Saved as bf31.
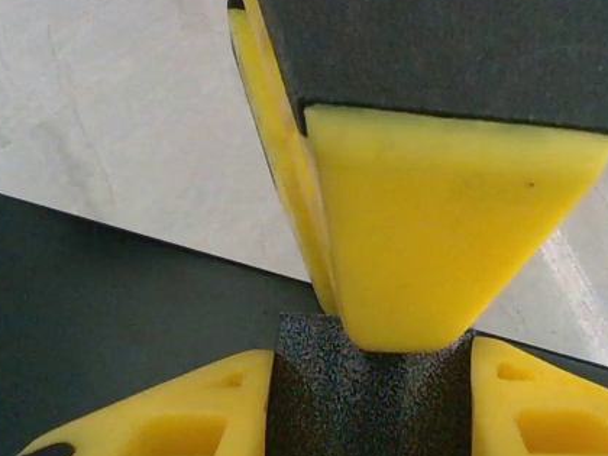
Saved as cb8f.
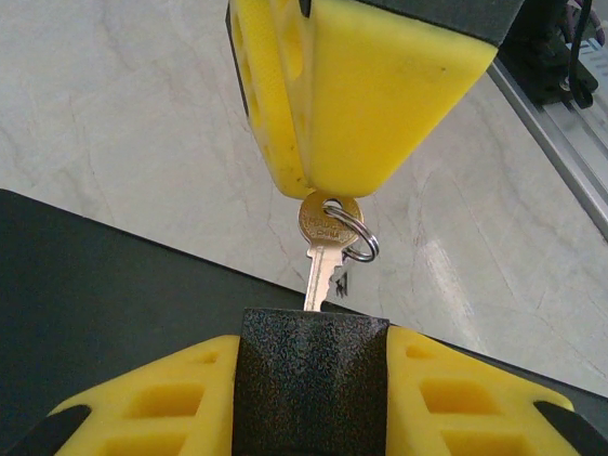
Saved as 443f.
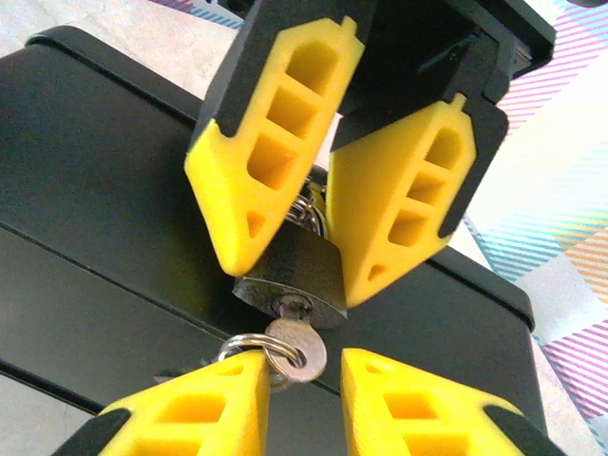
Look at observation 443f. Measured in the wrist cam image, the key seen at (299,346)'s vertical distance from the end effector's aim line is 0.5 cm up.
